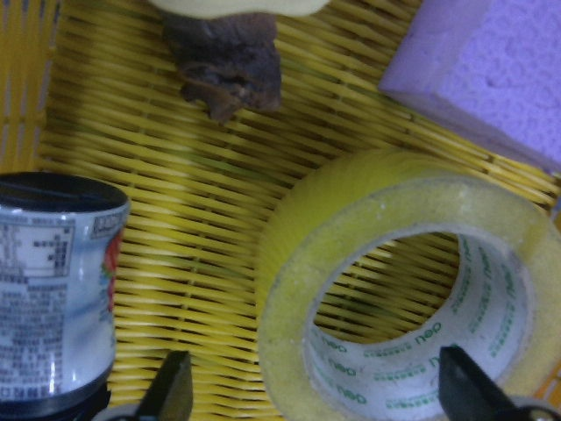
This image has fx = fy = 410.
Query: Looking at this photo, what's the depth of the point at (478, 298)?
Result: 6.7 inches
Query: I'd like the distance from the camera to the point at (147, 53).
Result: 5.9 inches
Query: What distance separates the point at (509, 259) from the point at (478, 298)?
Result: 1.7 inches
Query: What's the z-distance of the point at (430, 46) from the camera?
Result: 4.9 inches
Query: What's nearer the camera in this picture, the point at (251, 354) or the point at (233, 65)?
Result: the point at (233, 65)
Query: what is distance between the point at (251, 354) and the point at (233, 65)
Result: 5.2 inches
